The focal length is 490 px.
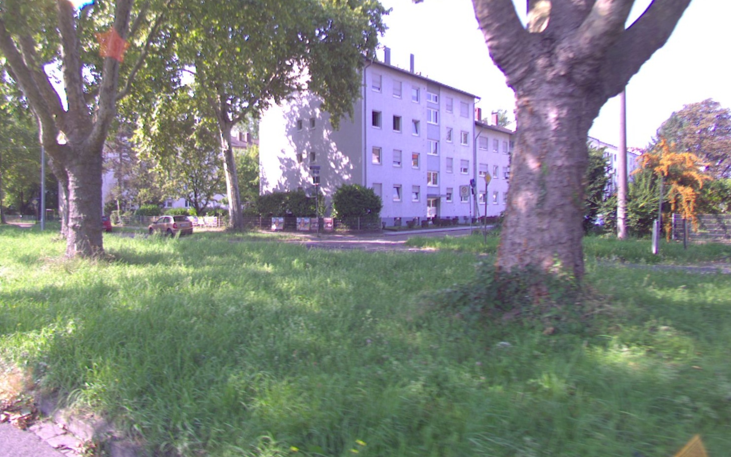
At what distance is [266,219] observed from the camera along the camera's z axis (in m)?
36.5

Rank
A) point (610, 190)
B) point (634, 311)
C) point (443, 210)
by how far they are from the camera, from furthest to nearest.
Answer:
point (443, 210)
point (610, 190)
point (634, 311)

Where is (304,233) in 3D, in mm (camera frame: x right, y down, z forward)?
(-4322, 352, 34212)

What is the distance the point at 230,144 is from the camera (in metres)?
32.3

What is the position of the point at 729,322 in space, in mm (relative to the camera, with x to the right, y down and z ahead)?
(3489, 870, 5200)

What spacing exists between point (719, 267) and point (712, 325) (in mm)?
4971

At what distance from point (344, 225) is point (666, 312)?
29.0 m

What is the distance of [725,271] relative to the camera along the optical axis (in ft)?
28.8

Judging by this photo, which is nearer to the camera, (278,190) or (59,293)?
(59,293)

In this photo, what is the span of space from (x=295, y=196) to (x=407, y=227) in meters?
8.61

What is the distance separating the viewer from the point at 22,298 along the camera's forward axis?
736 cm

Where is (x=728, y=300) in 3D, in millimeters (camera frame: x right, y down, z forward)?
(4160, 798, 6198)

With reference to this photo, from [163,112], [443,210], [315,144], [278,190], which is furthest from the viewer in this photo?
[443,210]

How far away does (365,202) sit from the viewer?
3355cm

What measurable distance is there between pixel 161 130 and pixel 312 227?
13127 mm

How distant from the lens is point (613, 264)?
1657 centimetres

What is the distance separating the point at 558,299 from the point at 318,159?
35966 mm

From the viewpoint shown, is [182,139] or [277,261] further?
[182,139]

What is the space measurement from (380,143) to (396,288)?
32.1m

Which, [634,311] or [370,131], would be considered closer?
[634,311]

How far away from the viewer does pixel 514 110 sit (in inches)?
204

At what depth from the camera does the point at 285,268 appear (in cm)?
974

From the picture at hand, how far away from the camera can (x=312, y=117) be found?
1575 inches
